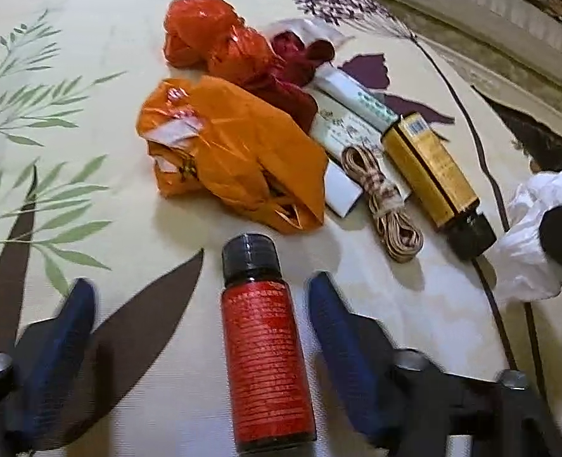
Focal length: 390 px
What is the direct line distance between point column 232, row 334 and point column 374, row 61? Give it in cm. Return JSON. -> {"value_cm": 22.8}
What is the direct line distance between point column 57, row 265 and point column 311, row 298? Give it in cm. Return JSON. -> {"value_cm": 9.5}
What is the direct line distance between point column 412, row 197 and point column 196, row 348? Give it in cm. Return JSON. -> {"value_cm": 12.3}
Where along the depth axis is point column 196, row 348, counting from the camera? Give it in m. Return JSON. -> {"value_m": 0.125}
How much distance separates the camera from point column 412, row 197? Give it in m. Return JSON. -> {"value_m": 0.184}
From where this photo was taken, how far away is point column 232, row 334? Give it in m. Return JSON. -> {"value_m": 0.115}
